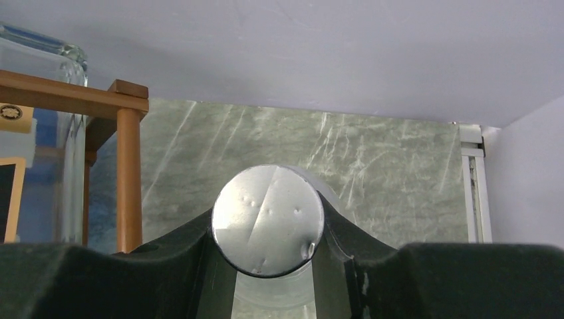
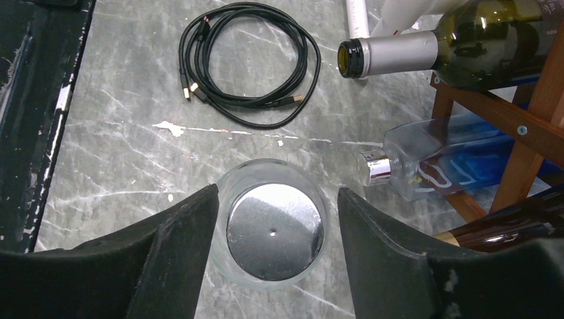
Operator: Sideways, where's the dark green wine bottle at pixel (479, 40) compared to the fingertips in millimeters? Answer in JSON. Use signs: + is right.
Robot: {"right_mm": 147}
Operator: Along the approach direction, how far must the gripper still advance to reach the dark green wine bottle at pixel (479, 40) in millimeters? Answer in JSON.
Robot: {"result_mm": 122}
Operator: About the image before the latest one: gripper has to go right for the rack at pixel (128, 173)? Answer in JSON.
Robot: {"result": false}
